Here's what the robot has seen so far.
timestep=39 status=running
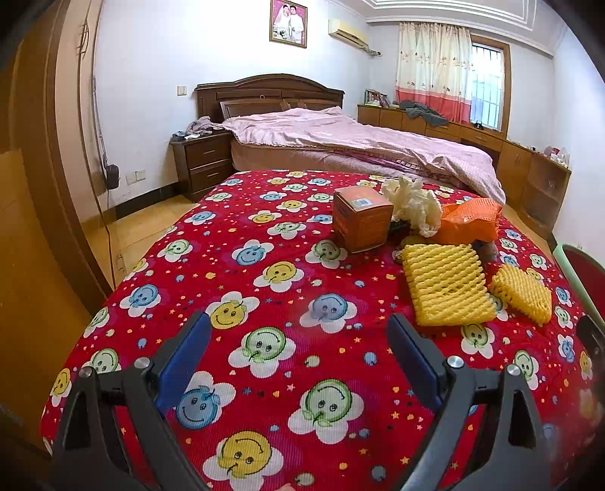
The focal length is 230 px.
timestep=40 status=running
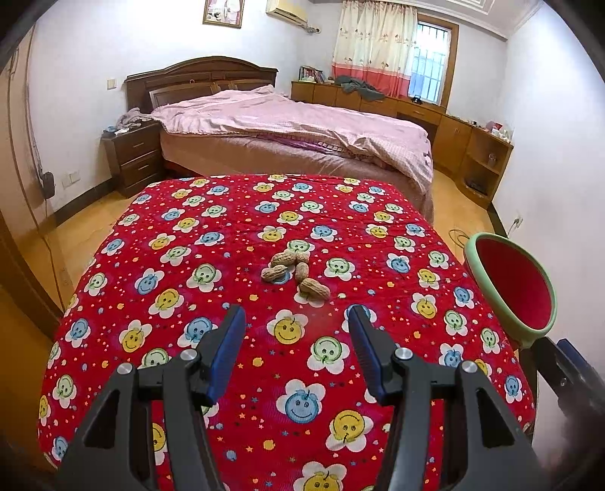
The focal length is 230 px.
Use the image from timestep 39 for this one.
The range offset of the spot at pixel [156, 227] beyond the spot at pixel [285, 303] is 125.6cm.
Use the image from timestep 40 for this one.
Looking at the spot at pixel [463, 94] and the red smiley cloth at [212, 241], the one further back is the spot at pixel [463, 94].
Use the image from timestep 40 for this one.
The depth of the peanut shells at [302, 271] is 24.7cm.
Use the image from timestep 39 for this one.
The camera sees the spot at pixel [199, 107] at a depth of 162.6cm.
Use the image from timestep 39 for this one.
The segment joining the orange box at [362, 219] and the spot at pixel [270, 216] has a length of 12.7cm.
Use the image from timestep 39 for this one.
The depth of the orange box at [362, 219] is 19.9cm.
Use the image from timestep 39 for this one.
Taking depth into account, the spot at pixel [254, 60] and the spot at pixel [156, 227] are 184.0cm apart.
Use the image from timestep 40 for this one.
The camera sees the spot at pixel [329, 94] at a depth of 280.5cm.
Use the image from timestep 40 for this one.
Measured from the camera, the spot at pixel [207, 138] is 119.0cm away.
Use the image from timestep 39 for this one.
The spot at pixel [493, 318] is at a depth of 14.1cm.
